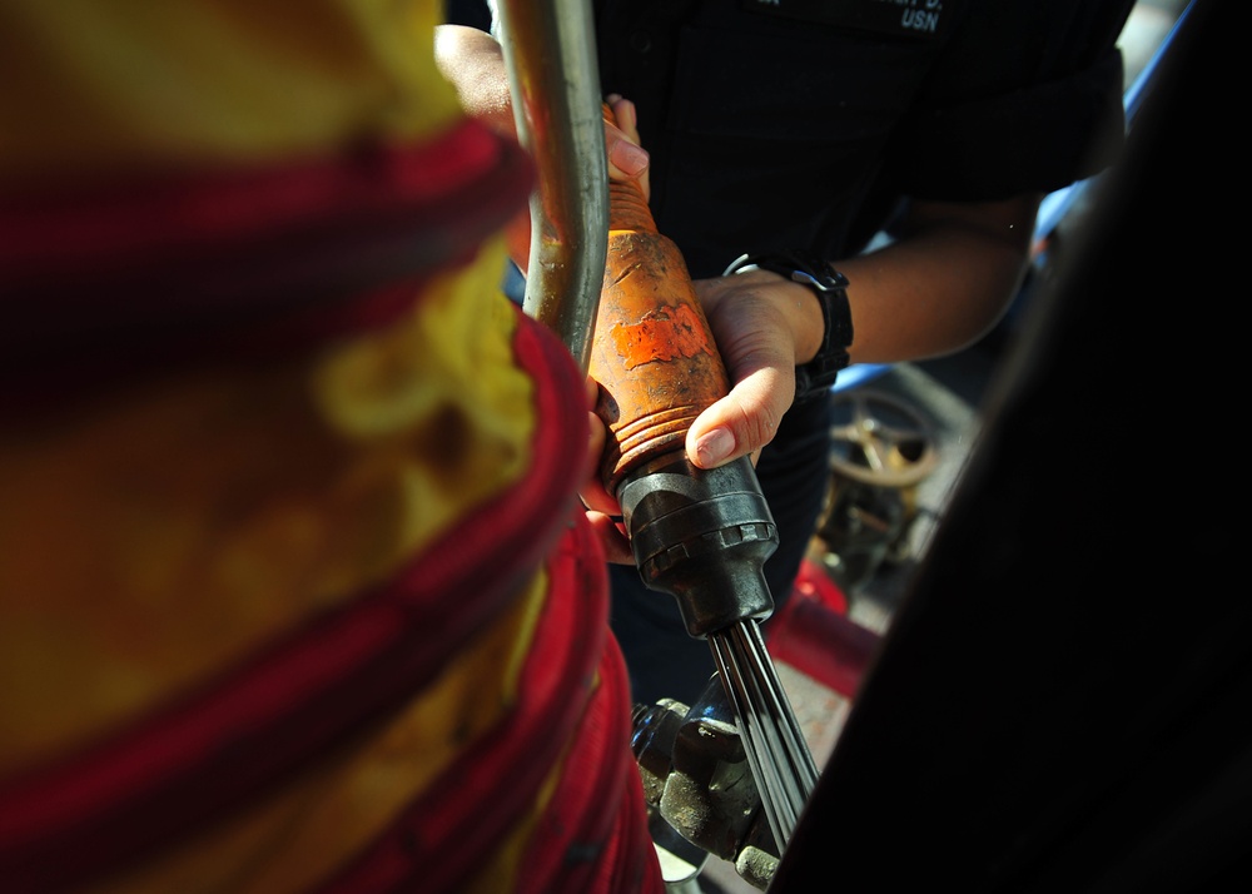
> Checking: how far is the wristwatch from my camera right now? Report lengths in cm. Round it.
Roughly 48 centimeters.
